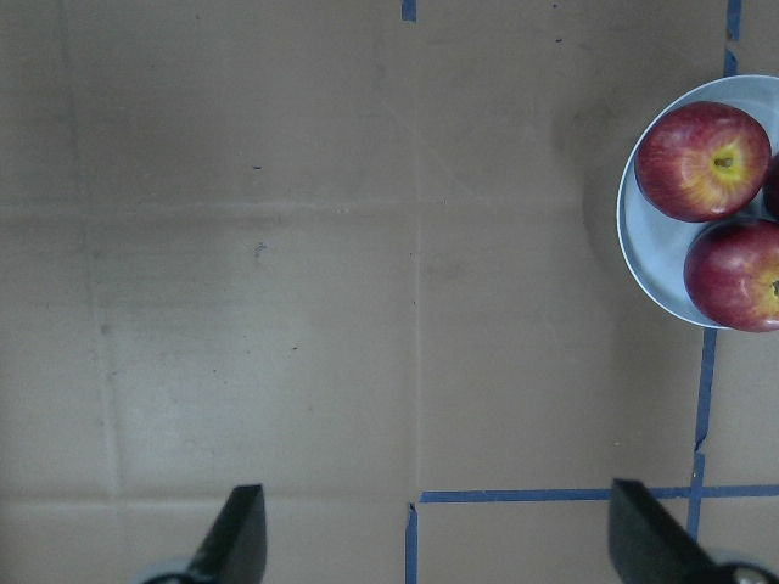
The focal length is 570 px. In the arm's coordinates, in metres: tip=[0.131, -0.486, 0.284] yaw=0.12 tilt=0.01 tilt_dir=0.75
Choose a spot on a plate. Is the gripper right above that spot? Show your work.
Plate: pixel (655, 240)
Where the gripper would land: (406, 331)
Error right in the picture ≈ 0.189 m
Error up in the picture ≈ 0.068 m
Picture right, in the arm's axes = (cos(yaw), sin(yaw)) = (cos(0.12), sin(0.12)) = (0.993, 0.120)
Picture up, in the arm's axes = (-sin(yaw), cos(yaw)) = (-0.120, 0.993)
Move = error right × picture right + error up × picture up = 0.189 × (0.993, 0.120) + 0.068 × (-0.120, 0.993) = (0.180, 0.090) m
Target = tip + move = (0.131, -0.486) + (0.180, 0.090) = (0.311, -0.396) m
Length of the move = √(0.180² + 0.090²) = 0.201 m
Lined up (within 0.02 m)? 0.201 ≥ 0.02, so no
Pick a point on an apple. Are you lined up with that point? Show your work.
Apple: pixel (704, 157)
Where the gripper would land: (406, 331)
Error right in the picture ≈ 0.188 m
Error up in the picture ≈ 0.120 m
Picture right, in the arm's axes = (cos(yaw), sin(yaw)) = (cos(0.12), sin(0.12)) = (0.993, 0.120)
Picture up, in the arm's axes = (-sin(yaw), cos(yaw)) = (-0.120, 0.993)
Move = error right × picture right + error up × picture up = 0.188 × (0.993, 0.120) + 0.120 × (-0.120, 0.993) = (0.172, 0.142) m
Target = tip + move = (0.131, -0.486) + (0.172, 0.142) = (0.303, -0.344) m
Length of the move = √(0.172² + 0.142²) = 0.223 m
Lined up (within 0.02 m)? 0.223 ≥ 0.02, so no
